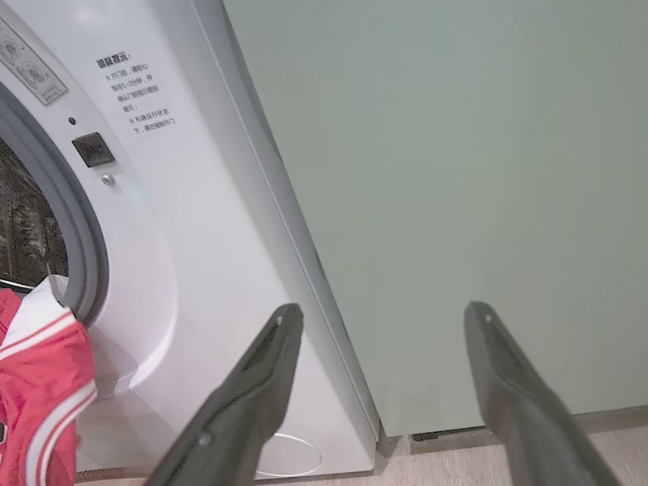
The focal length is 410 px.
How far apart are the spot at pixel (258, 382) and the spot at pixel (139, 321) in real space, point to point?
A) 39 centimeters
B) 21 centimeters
A
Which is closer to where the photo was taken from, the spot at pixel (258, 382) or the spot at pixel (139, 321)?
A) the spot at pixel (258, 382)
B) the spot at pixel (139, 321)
A
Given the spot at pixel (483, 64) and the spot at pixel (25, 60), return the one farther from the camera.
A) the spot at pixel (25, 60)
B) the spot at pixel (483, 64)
A
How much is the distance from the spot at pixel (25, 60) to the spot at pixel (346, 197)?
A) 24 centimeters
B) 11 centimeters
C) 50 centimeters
A
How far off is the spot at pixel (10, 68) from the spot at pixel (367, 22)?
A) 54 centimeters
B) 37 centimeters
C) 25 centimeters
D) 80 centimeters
C
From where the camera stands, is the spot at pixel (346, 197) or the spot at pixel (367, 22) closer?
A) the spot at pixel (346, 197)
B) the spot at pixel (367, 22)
B
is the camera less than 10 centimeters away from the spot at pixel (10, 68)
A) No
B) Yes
A
